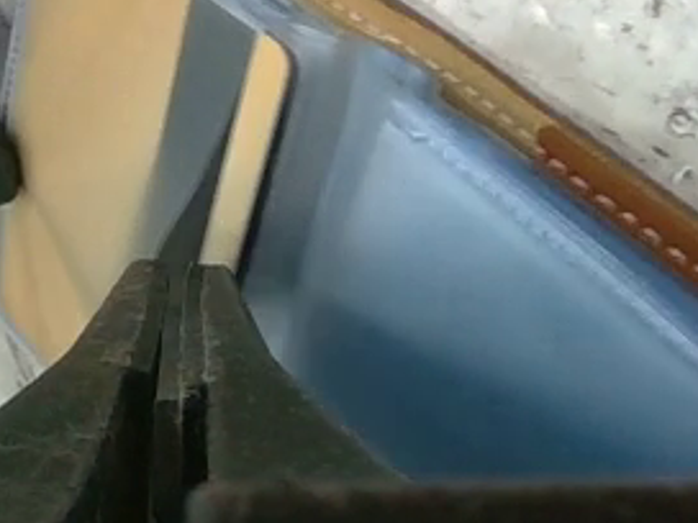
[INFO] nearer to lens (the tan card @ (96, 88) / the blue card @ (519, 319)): the blue card
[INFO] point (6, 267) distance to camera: 20.6cm
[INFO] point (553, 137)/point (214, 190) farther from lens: point (214, 190)
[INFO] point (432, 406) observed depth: 13.3cm
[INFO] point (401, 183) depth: 12.7cm
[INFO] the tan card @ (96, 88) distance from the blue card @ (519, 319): 7.8cm
